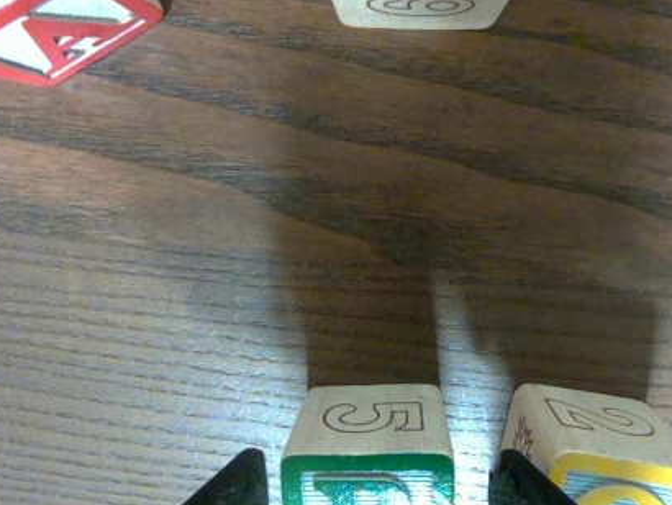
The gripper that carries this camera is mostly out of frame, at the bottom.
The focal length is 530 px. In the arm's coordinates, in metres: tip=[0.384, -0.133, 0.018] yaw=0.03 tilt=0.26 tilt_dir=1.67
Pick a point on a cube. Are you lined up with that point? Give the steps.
Cube: pixel (45, 35)
Where the gripper would land: (369, 480)
Offset right in the image ≈ -0.056 m
Offset up in the image ≈ 0.077 m
Image right, in the arm's axes = (cos(yaw), sin(yaw)) = (cos(0.03), sin(0.03)) = (1.000, 0.030)
Image up, in the arm's axes = (-sin(yaw), cos(yaw)) = (-0.030, 1.000)
Move = offset right × image right + offset up × image up = -0.056 × (1.000, 0.030) + 0.077 × (-0.030, 1.000) = (-0.058, 0.075) m
Target = tip + move = (0.384, -0.133) + (-0.058, 0.075) = (0.326, -0.058) m
Length of the move = √((-0.058)² + 0.075²) = 0.095 m
Lined up (within 0.02 m)? 0.095 ≥ 0.02, so no
